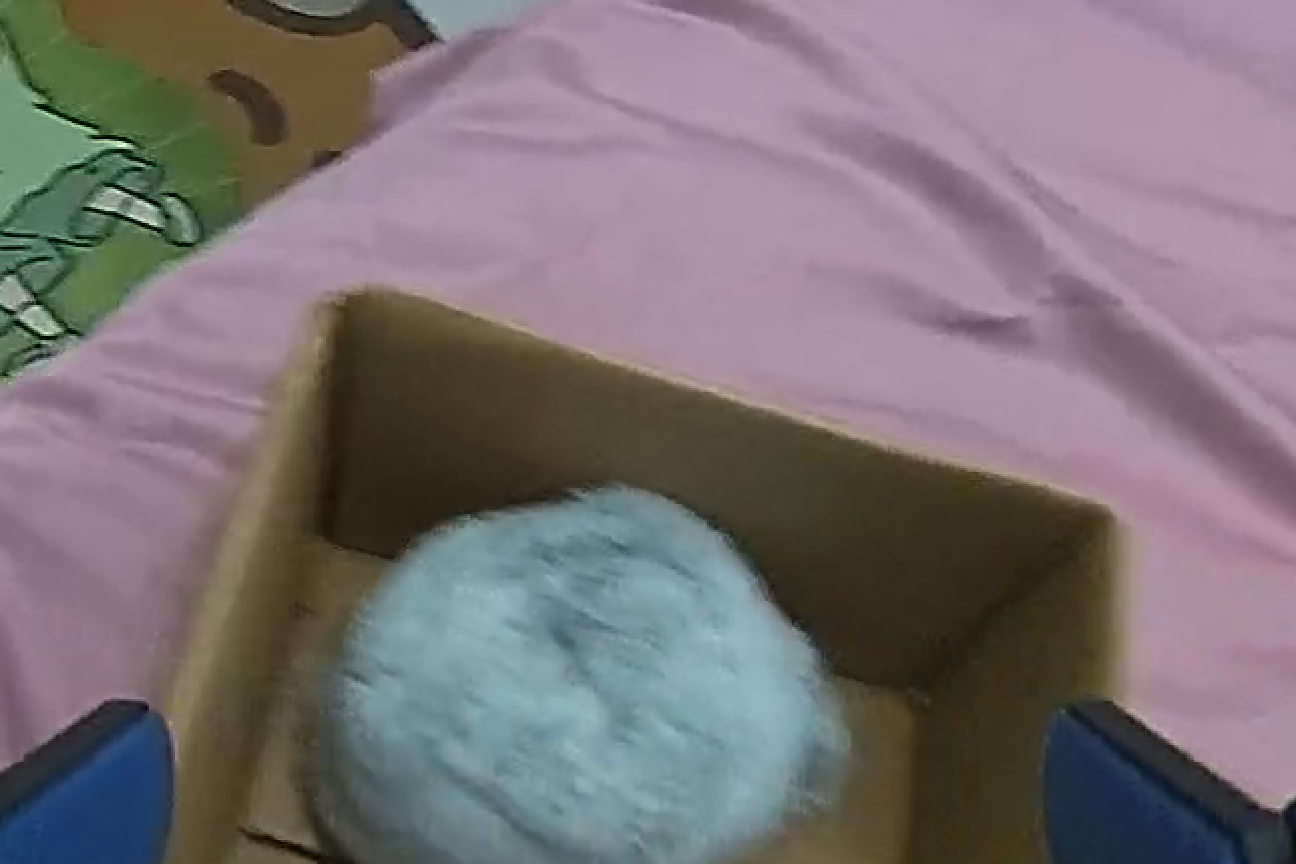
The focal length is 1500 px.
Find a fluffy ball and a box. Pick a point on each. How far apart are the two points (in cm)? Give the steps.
Fluffy ball: pixel (573, 706), depth ≈ 24.9 cm
Box: pixel (1005, 776), depth ≈ 27.4 cm
Offset in the image plane ≈ 8.5 cm
Depth offset = 27.4 - 24.9 = 2.5 cm
Distance = √(offset in the image plane² + depth offset²) = √(8.5² + 2.5²) = 8.9 cm
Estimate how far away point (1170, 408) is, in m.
0.406
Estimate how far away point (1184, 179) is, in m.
0.468
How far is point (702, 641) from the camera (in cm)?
26.3
